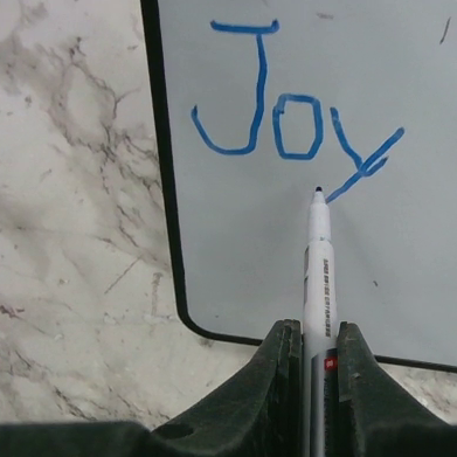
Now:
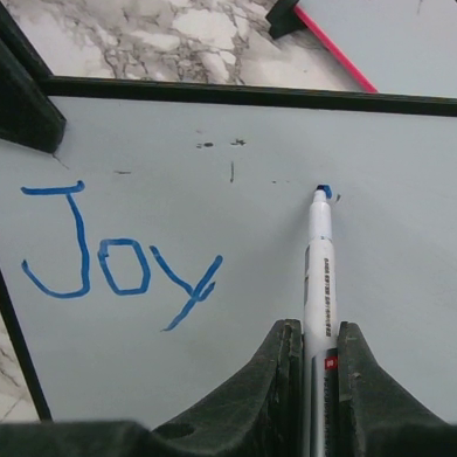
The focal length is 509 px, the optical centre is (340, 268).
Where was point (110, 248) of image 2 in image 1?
[288, 104]
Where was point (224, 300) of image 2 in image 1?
[391, 181]
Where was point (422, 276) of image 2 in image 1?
out of view
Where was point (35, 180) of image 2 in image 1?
[228, 14]
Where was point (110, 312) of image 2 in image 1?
[269, 176]
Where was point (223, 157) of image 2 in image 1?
[441, 11]
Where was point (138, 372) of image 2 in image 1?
[281, 243]
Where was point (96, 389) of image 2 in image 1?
[235, 256]
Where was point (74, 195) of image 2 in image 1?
[264, 37]
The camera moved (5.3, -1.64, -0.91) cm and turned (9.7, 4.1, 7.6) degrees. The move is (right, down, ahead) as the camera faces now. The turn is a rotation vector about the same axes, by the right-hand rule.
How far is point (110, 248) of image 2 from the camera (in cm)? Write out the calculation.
Same point in image 1: (288, 104)
Lens distortion: small
With the camera's turn undone = (288, 104) rotated by (-9.7, -4.1, -7.6) degrees = (238, 204)
Disparity in x = 238 - 110 = 128 px
Pixels from centre = 238 - 340 = -102 px
Depth = (focal length * move right - pixels from centre * move ahead) / disparity = (509 * 5.3 - (-102) * (-0.91)) / 128 = (2697.7 - 92.82) / 128 = 2604.88 / 128 = 20.4 cm
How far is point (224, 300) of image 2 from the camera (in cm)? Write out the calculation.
Same point in image 1: (391, 181)
Lens distortion: small
With the camera's turn undone = (391, 181) rotated by (-9.7, -4.1, -7.6) degrees = (348, 265)
Disparity in x = 348 - 224 = 124 px
Pixels from centre = 348 - 340 = 8 px
Depth = (focal length * move right - pixels from centre * move ahead) / disparity = (509 * 5.3 - 8 * (-0.91)) / 124 = (2697.7 - (-7.28)) / 124 = 2704.98 / 124 = 21.8 cm
